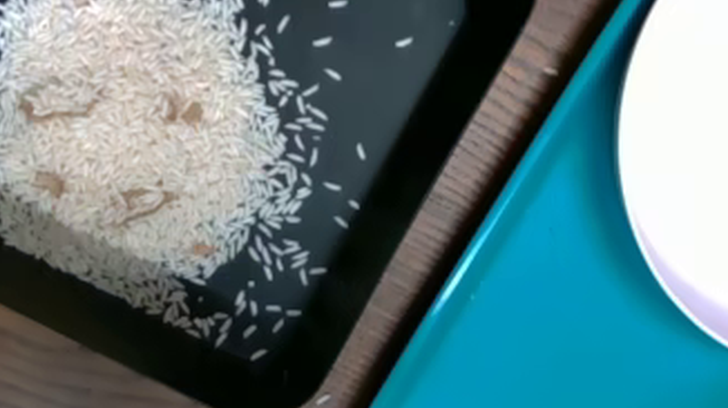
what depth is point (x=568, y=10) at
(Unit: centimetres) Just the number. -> 28.9
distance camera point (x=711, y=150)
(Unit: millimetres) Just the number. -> 294
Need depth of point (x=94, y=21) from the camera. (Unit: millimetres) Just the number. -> 254
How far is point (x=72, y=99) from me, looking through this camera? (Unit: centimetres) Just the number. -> 25.4
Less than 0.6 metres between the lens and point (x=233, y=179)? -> yes
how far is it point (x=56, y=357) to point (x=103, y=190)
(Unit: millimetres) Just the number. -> 69
